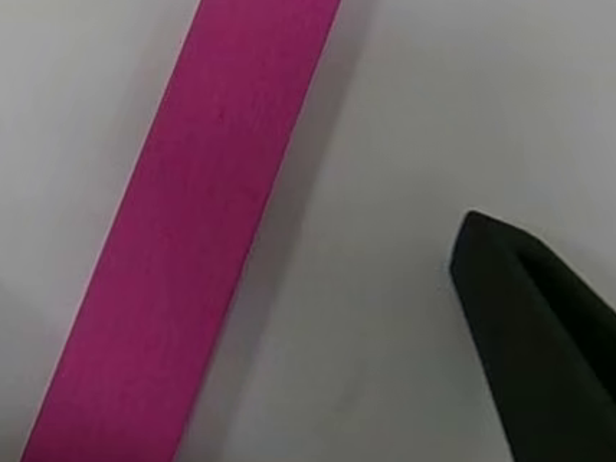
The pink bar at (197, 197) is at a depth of 0.13 m.
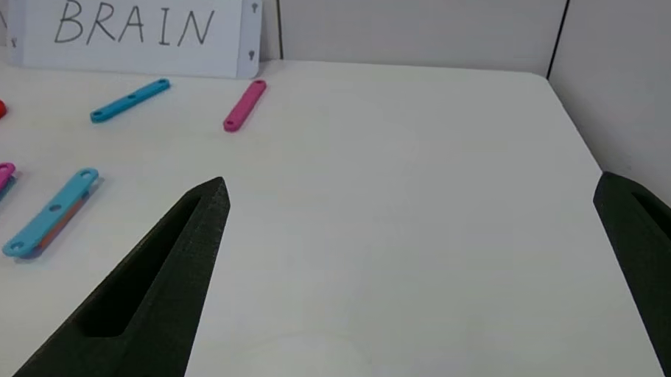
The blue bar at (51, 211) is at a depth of 0.43 m.
